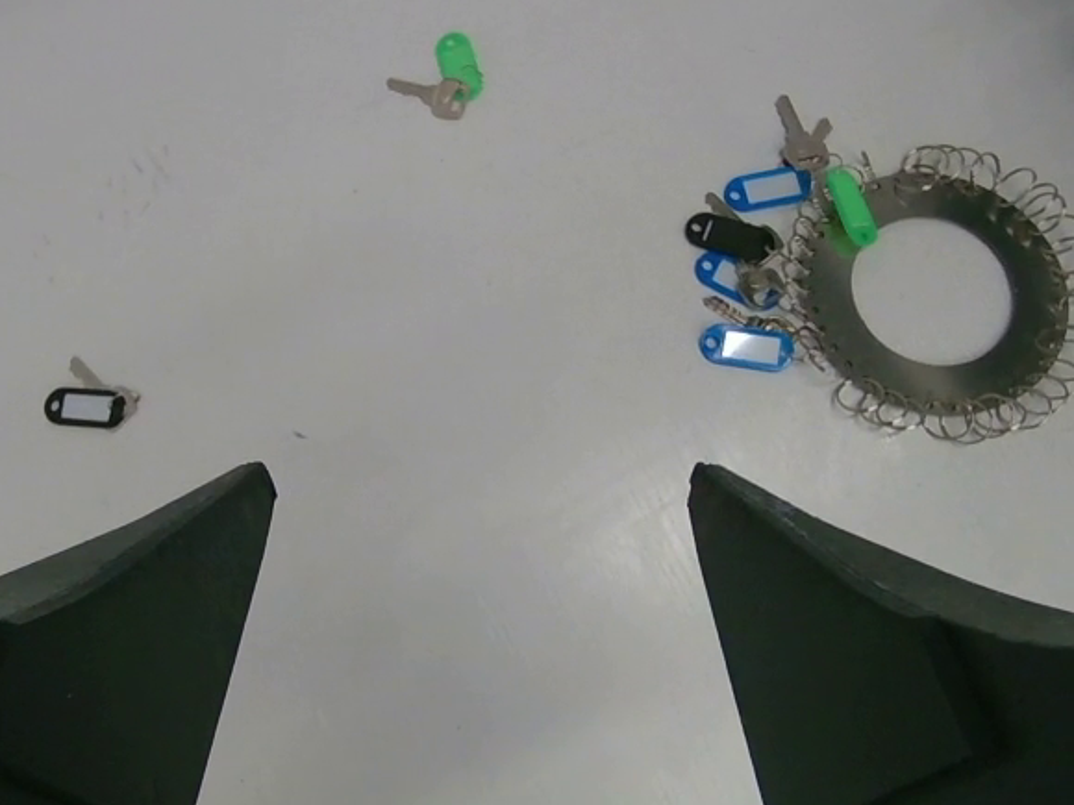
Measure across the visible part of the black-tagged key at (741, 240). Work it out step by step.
Real size ≈ 5.0 cm
Edge pixels: (685, 226), (775, 249)
Size in pixels = √((775 − 685)² + (249 − 226)²) = 93 px
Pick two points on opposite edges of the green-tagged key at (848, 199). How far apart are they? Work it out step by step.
Real size ≈ 4.6 cm
Edge pixels: (835, 169), (868, 245)
Size in pixels = √((868 − 835)² + (245 − 169)²) = 83 px
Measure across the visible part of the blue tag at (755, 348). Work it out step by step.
Real size ≈ 4.9 cm
Edge pixels: (700, 341), (793, 354)
Size in pixels = √((793 − 700)² + (354 − 341)²) = 94 px
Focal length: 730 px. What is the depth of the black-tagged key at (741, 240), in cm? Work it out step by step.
Depth = focal length × real size / size in pixels = 730 × 5.0 / 93 = 39.2 cm
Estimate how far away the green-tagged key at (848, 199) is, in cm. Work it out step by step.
Depth = focal length × real size / size in pixels = 730 × 4.6 / 83 = 40.5 cm
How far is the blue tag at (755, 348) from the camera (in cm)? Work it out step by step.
Depth = focal length × real size / size in pixels = 730 × 4.9 / 94 = 38.1 cm
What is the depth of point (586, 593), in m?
0.368
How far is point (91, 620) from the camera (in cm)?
8.2
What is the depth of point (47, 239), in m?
0.437
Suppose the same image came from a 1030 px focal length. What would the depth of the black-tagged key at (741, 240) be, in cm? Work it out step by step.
Depth = focal length × real size / size in pixels = 1030 × 5.0 / 93 = 55.4 cm
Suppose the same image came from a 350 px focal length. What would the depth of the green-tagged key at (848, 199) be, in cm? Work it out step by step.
Depth = focal length × real size / size in pixels = 350 × 4.6 / 83 = 19.4 cm
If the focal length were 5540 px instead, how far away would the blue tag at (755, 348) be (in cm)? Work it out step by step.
Depth = focal length × real size / size in pixels = 5540 × 4.9 / 94 = 288.8 cm
